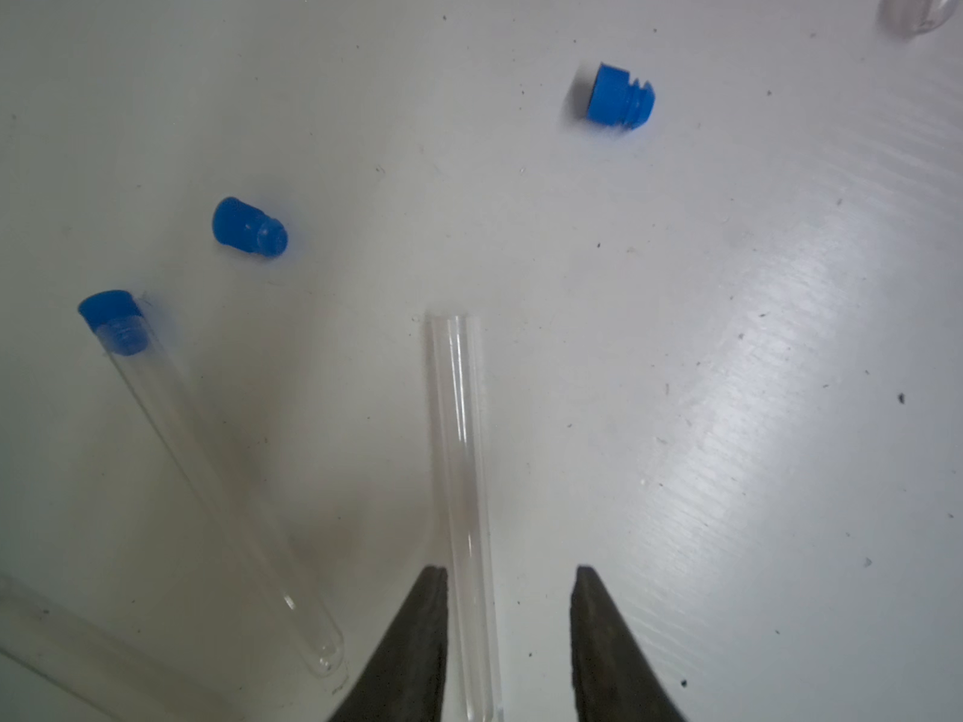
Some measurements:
- Hey, how wide's the test tube at (212, 467)?
[A] 40mm
[B] 14mm
[C] 24mm
- C
- The test tube at (212, 467) — real length?
[A] 94mm
[B] 162mm
- B
- Give me the range from the camera to the tiny bright blue plastic stopper at (111, 309).
[A] 310mm
[B] 150mm
- B
